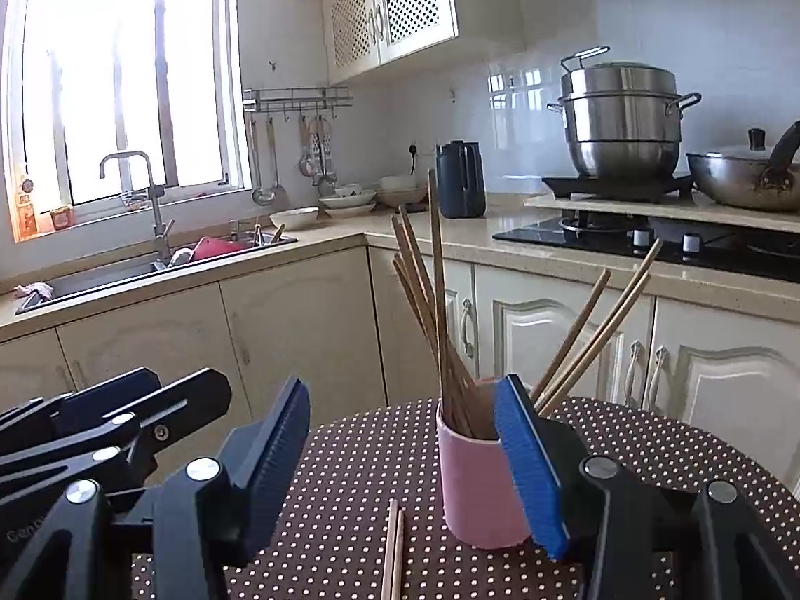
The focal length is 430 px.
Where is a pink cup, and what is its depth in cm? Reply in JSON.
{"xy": [483, 509], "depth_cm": 26.5}
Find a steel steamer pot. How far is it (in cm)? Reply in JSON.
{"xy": [623, 111], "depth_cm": 74.4}
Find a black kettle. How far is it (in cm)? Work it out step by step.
Location: (460, 158)
Opposite edges: (438, 181), (483, 177)
Size in the image = √((483 - 438)² + (181 - 177)²) = 45 px
True size ≈ 13.6 cm
Depth = focal length × true size / size in the image = 430 × 13.6 / 45 = 130.0 cm
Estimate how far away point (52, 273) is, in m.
1.098
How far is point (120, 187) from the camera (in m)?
1.318
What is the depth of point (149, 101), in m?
1.334
